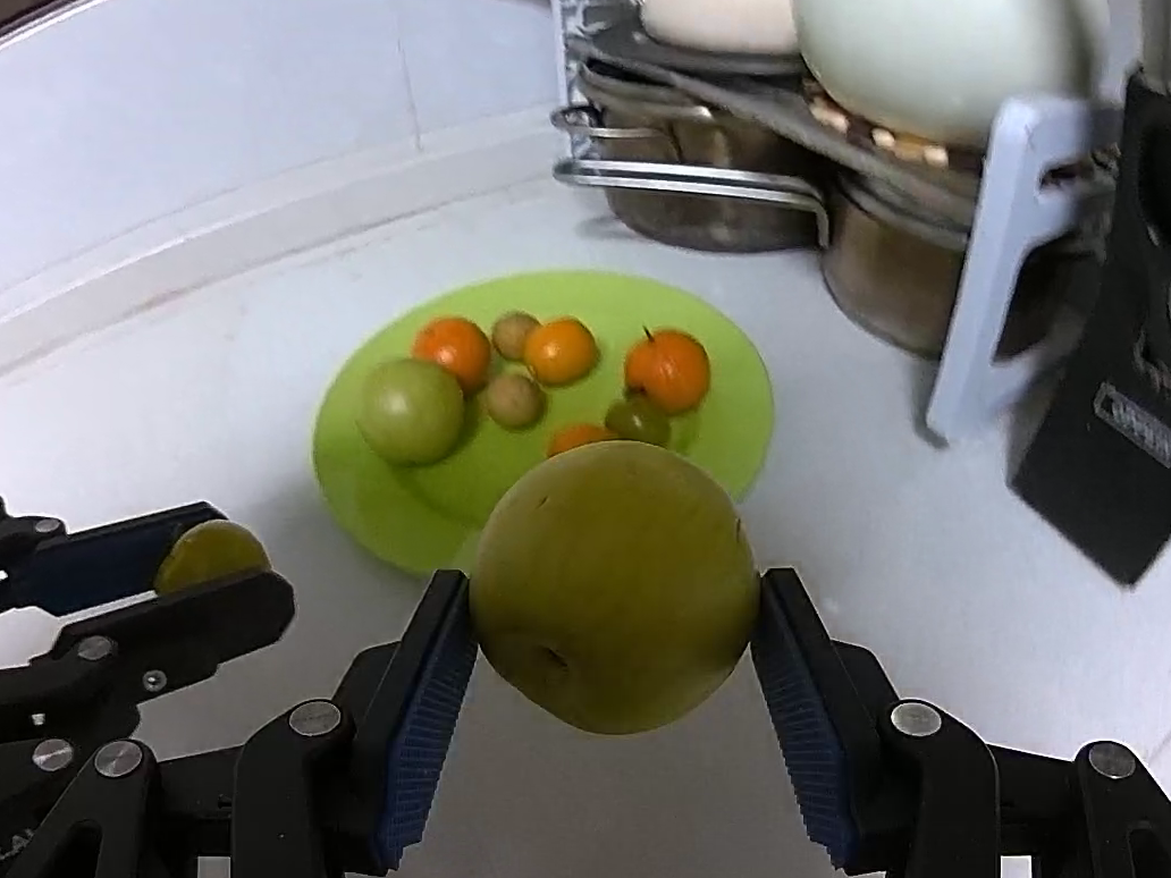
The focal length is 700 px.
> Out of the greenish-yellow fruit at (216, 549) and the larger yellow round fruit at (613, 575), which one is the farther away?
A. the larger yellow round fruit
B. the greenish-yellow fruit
B
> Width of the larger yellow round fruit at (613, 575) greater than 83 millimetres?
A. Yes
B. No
B
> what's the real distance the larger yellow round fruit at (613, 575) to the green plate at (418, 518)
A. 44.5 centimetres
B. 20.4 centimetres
B
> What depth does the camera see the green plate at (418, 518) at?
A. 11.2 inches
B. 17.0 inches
A
